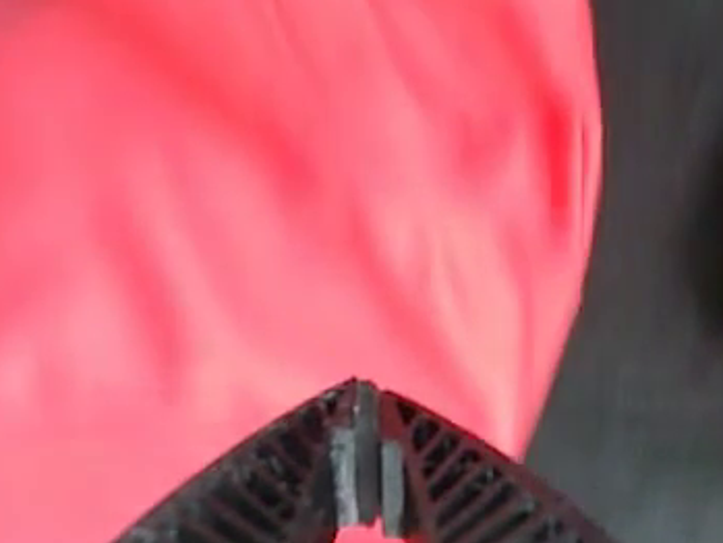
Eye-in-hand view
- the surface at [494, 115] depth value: 0.18 m.
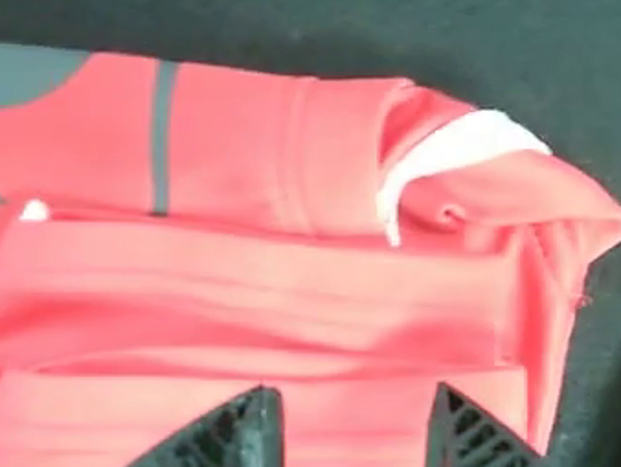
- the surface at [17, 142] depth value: 0.18 m.
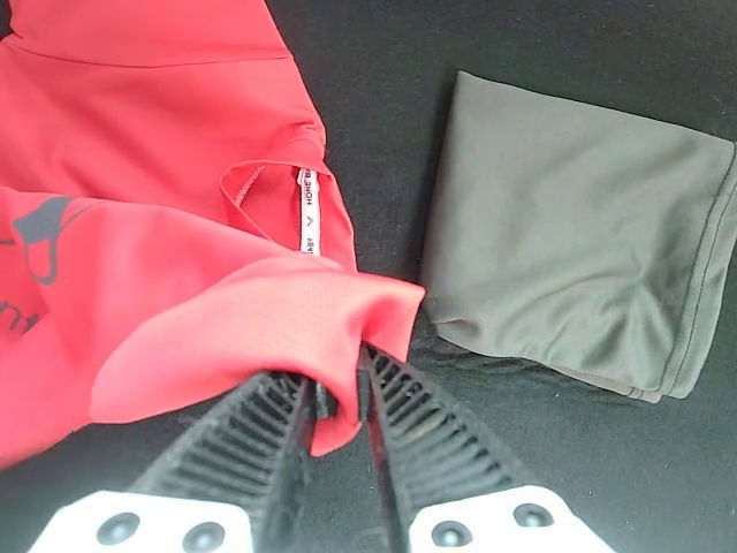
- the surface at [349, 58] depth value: 0.29 m.
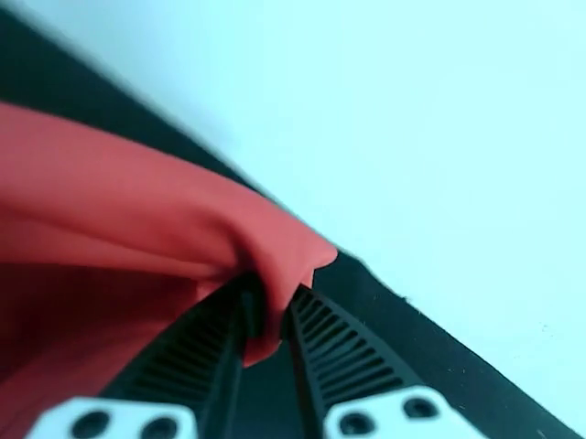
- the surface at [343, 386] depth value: 0.09 m.
